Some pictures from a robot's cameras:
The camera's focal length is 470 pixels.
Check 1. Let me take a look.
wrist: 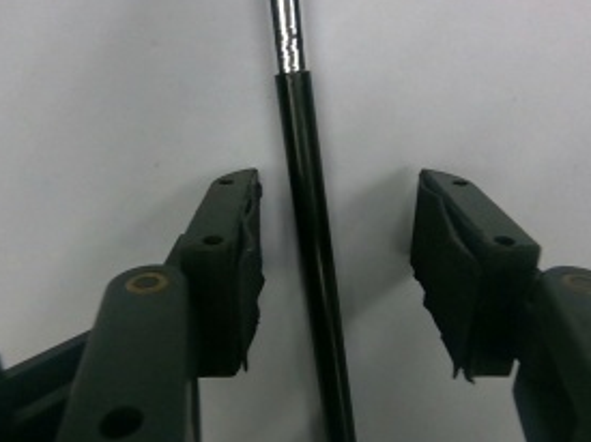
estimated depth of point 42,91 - 105 mm.
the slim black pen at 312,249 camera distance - 108 mm.
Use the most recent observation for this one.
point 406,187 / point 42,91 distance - 85 mm.
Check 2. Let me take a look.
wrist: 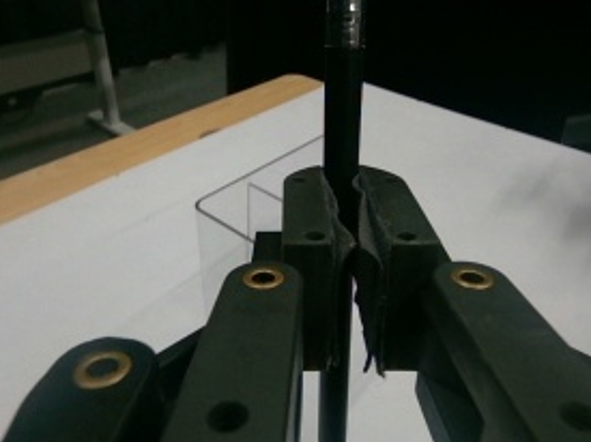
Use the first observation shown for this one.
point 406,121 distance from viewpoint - 107 mm.
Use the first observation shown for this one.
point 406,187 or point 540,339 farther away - Point 406,187.
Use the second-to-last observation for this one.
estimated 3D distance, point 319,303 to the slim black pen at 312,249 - 14 mm.
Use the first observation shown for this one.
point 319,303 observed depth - 112 mm.
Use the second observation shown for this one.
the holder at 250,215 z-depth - 284 mm.
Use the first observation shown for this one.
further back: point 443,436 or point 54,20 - Point 443,436.
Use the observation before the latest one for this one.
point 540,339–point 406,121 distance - 58 mm.
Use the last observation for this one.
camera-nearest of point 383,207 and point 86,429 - Point 86,429.
